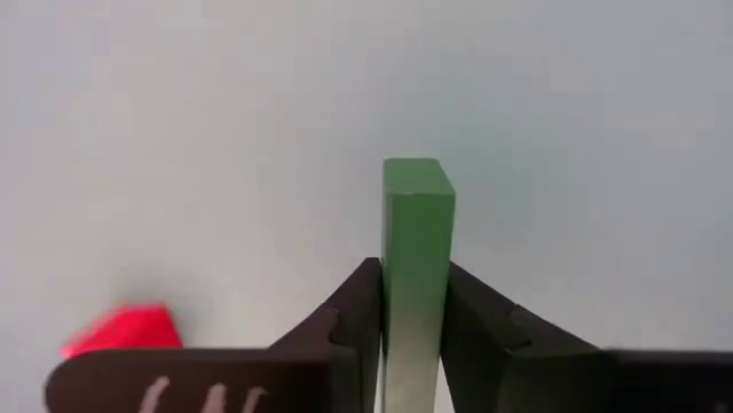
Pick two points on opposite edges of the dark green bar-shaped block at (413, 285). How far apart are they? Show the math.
True span ~ 1.4 cm
Opposite edges: (384, 285), (447, 286)
Span in pixels = sqrt((447 - 384)**2 + (286 - 285)**2) = 63 px
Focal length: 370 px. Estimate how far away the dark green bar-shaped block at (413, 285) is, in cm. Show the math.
Depth = focal length * true span / span in pixels = 370 * 1.4 / 63 = 8.2 cm
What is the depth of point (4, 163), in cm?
16.8
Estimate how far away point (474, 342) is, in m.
0.070
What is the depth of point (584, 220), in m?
0.135
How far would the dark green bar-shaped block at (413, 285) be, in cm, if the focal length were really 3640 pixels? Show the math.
Depth = focal length * true span / span in pixels = 3640 * 1.4 / 63 = 80.9 cm
